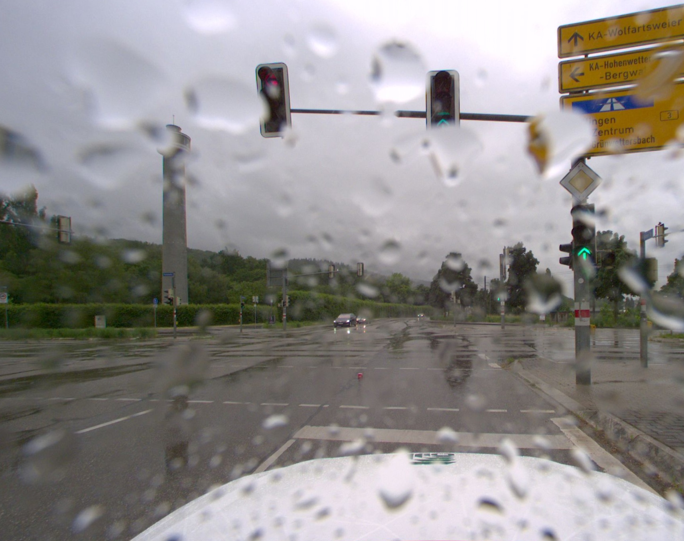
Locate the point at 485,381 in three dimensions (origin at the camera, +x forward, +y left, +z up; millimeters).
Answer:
(7334, -2959, -2224)

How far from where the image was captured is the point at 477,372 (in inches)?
332

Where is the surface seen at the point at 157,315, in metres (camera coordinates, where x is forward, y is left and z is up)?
(49.26, 20.37, -5.30)

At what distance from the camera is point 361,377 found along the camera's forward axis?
8881 mm

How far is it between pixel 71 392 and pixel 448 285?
47.3 meters

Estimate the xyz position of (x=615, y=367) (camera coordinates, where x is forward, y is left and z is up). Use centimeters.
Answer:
(834, -682, -234)

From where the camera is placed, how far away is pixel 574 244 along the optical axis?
671 centimetres

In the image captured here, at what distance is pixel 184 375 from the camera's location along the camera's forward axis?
403 inches

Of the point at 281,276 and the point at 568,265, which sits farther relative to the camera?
the point at 281,276

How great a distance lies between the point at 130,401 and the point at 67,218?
57.3 ft

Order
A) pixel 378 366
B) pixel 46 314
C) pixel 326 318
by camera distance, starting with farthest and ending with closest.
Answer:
pixel 326 318, pixel 46 314, pixel 378 366

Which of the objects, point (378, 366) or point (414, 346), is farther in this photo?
point (414, 346)

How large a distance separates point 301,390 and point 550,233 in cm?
582

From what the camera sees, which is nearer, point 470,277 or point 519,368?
point 519,368

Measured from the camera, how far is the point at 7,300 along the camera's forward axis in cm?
4496

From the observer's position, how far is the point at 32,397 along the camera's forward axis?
27.6 feet

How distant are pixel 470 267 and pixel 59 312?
47405 mm

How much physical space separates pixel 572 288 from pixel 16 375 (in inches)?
575

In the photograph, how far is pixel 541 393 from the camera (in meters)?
6.26

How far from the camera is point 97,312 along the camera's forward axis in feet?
156

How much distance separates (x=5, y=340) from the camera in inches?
1240

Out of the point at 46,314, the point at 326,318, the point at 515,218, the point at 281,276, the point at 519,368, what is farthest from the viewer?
the point at 326,318

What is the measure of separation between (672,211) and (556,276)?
2.39 meters
